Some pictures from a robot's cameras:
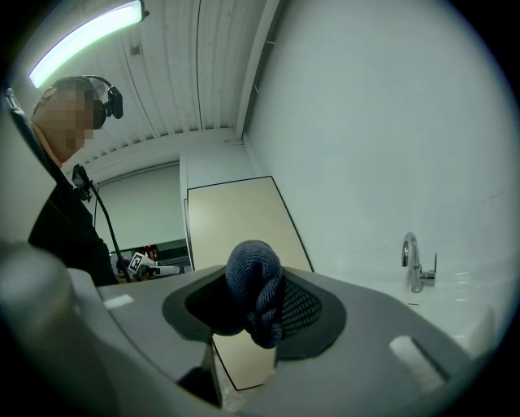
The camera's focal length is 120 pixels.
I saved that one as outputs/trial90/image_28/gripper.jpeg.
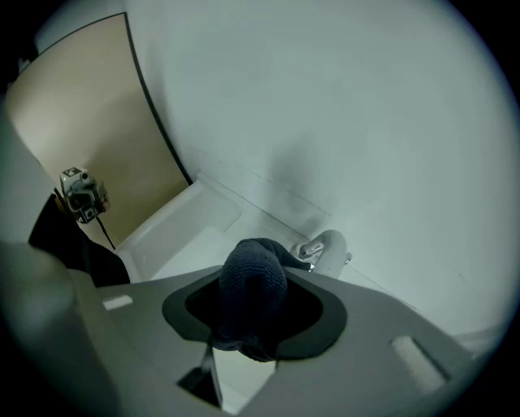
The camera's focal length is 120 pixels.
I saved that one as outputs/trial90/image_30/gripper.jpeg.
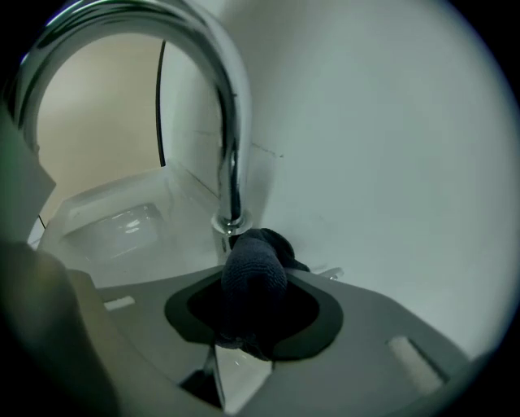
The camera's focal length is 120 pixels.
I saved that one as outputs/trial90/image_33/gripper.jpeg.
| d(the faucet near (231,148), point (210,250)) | 20cm |
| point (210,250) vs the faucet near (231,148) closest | the faucet near (231,148) |
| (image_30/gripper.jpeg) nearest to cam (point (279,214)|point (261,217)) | point (279,214) |
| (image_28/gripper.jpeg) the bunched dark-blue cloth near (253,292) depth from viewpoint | 8cm |
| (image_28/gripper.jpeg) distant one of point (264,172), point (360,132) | point (264,172) |
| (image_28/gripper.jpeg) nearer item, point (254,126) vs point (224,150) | point (254,126) |
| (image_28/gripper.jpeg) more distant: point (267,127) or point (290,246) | point (267,127) |
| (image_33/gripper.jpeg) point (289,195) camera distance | 14cm |
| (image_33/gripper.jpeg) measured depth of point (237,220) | 13cm |
